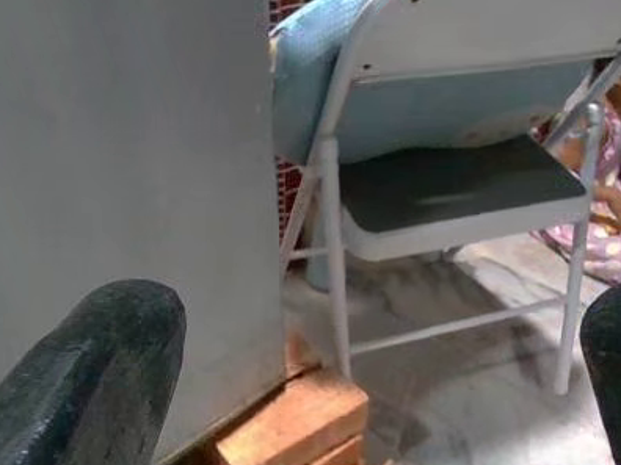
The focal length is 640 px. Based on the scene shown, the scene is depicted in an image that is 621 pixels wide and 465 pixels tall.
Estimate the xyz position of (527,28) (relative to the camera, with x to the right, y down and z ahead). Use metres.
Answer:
(0.246, -0.230, 0.724)

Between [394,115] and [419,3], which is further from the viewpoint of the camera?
[394,115]

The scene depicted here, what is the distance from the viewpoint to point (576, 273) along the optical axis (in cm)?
98.1

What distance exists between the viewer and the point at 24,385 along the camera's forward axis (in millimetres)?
66

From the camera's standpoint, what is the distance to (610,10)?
74.1cm

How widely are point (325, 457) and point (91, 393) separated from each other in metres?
0.802

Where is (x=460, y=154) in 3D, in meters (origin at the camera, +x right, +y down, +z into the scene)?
(0.224, -0.116, 0.948)

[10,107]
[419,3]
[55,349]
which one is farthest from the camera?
[419,3]

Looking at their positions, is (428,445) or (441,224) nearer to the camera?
(441,224)

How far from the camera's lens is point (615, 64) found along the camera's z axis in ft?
2.785

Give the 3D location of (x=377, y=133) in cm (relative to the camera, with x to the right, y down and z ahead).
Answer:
(9.0, -13.1, 85.7)

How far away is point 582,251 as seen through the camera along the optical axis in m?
0.970

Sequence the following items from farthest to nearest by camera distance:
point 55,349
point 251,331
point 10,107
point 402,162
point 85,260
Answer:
point 402,162
point 251,331
point 85,260
point 10,107
point 55,349

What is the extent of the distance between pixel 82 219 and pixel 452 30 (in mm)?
428

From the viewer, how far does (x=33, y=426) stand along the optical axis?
0.061 metres

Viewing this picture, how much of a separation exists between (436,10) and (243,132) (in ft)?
0.769

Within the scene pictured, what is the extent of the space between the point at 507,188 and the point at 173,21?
54.3 centimetres

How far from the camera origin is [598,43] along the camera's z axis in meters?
0.791

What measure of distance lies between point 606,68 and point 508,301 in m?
0.538

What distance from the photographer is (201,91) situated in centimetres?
55.9

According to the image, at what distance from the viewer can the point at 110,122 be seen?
0.510m

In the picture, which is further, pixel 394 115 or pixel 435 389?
pixel 435 389

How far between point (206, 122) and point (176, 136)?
0.033m
